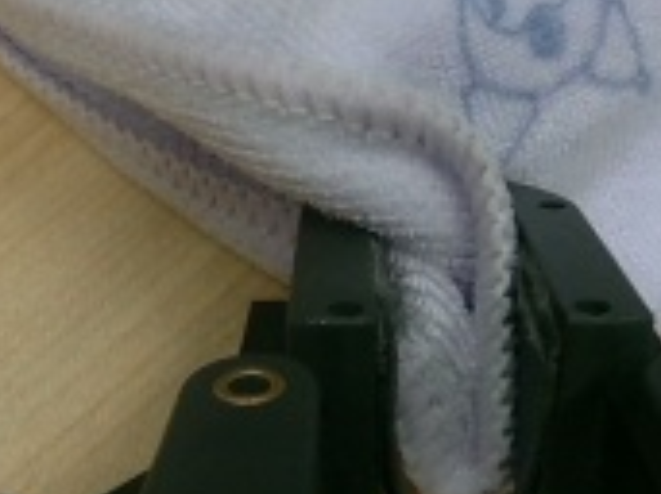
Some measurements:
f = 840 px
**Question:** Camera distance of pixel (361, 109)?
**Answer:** 9.1 centimeters

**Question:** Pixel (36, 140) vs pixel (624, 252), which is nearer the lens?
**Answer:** pixel (624, 252)

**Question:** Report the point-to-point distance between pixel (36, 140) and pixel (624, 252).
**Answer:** 8.2 centimeters

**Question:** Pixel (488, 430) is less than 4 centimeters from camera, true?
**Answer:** no

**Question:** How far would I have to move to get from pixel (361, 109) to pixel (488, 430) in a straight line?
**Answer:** 3.7 centimeters

